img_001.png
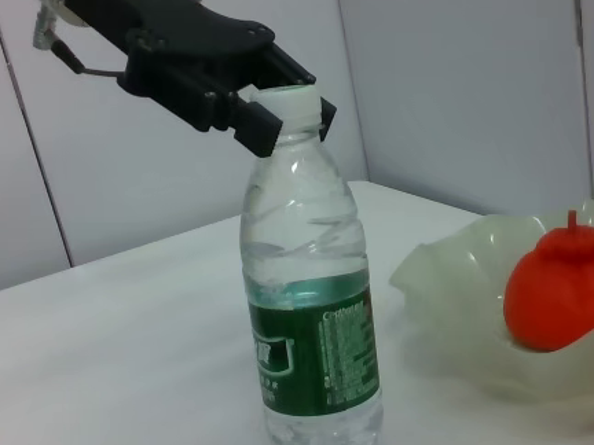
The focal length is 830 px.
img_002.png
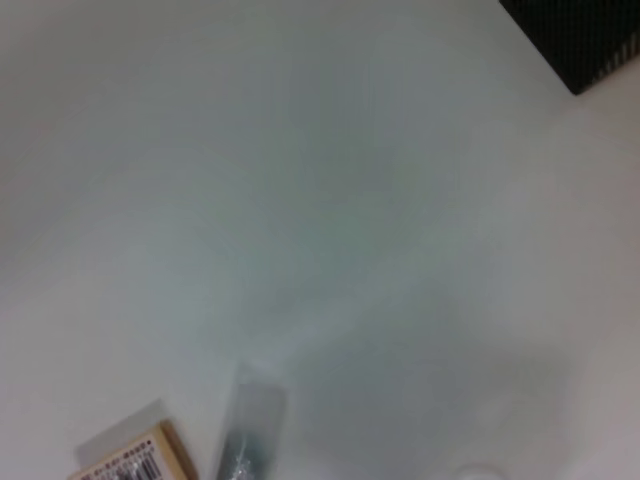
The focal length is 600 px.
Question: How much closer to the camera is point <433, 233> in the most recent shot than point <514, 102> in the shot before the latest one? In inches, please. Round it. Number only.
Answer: 20

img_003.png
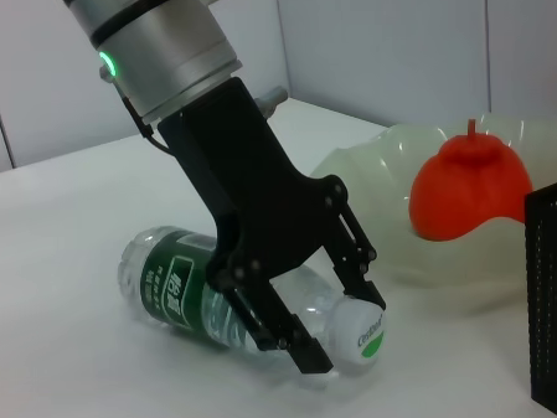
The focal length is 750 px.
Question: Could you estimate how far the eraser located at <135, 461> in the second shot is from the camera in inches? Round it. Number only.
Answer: 7

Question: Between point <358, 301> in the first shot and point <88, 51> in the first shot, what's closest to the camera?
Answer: point <358, 301> in the first shot

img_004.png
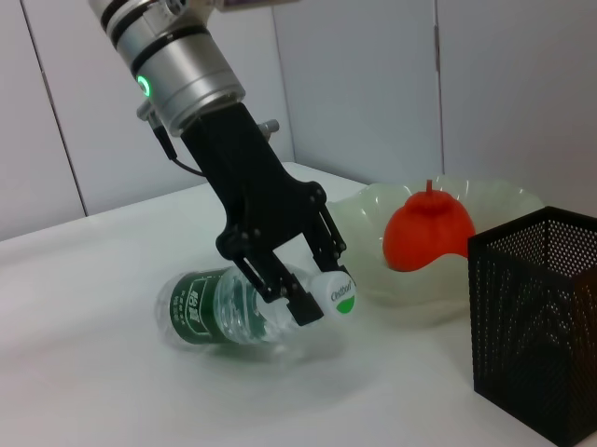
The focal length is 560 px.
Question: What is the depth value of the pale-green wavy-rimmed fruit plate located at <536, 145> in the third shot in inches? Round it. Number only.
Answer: 23

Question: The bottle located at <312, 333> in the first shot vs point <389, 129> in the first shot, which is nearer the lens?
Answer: bottle located at <312, 333> in the first shot

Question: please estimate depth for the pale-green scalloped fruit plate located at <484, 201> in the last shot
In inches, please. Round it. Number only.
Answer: 23

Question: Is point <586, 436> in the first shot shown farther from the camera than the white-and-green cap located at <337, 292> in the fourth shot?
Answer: Yes

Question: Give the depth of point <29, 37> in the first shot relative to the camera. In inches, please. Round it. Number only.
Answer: 33

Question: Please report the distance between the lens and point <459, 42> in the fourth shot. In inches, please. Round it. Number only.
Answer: 23

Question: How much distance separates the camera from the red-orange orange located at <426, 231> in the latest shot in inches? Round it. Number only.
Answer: 20

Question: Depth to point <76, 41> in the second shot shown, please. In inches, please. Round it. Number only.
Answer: 9

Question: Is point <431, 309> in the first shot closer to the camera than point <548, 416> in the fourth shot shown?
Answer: No

